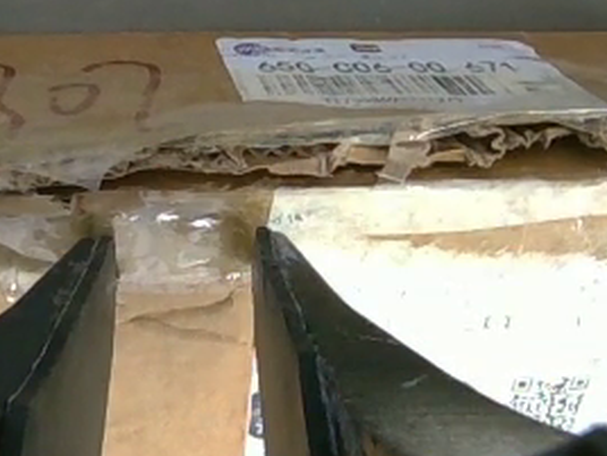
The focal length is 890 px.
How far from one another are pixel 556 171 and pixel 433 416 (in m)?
0.09

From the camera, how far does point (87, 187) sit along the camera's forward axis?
0.449 ft

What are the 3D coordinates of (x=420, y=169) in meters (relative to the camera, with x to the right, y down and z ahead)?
(0.019, -0.010, 0.156)

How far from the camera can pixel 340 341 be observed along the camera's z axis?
3.90 inches

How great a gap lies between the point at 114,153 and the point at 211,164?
0.02 metres

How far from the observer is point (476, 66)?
191mm

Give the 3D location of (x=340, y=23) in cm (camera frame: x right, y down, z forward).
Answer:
(0.9, -4.9, 21.2)

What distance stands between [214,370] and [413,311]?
0.04 metres

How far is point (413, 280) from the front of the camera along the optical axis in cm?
16.1

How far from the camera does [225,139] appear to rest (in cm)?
14.7

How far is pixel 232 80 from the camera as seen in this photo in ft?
0.57

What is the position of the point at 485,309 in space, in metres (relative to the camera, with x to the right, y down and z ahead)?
(0.032, 0.014, 0.168)

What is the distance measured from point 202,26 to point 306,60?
0.03 meters

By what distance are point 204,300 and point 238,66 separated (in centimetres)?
5.4

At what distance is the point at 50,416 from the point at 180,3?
135mm

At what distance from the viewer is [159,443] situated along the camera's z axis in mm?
163

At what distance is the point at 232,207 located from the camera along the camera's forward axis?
14.5 cm

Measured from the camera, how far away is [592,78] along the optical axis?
191mm

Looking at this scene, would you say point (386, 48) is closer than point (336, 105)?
No
